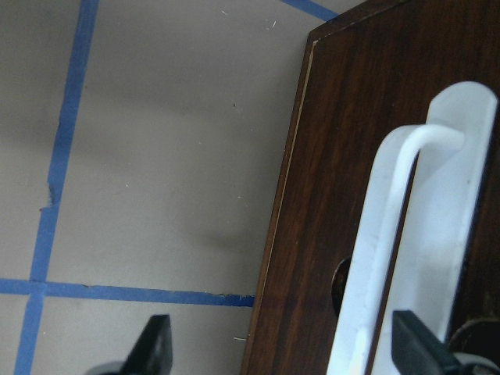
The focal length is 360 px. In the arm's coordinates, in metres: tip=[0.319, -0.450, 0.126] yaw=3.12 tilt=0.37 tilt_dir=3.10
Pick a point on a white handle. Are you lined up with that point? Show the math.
White handle: pixel (451, 141)
Going straight down, the gripper lands at: (207, 248)
Offset right in the image ≈ 0.054 m
Offset up in the image ≈ 0.078 m
Image right, in the arm's axes = (cos(yaw), sin(yaw)) = (cos(3.12), sin(3.12)) = (-1.000, 0.022)
Image up, in the arm's axes = (-sin(yaw), cos(yaw)) = (-0.022, -1.000)
Move = offset right × image right + offset up × image up = 0.054 × (-1.000, 0.022) + 0.078 × (-0.022, -1.000) = (-0.056, -0.077) m
New position = tip + move = (0.319, -0.450) + (-0.056, -0.077) = (0.263, -0.527) m
Length of the move = √((-0.056)² + (-0.077)²) = 0.095 m
Lined up (within 0.02 m)? 0.095 ≥ 0.02, so no
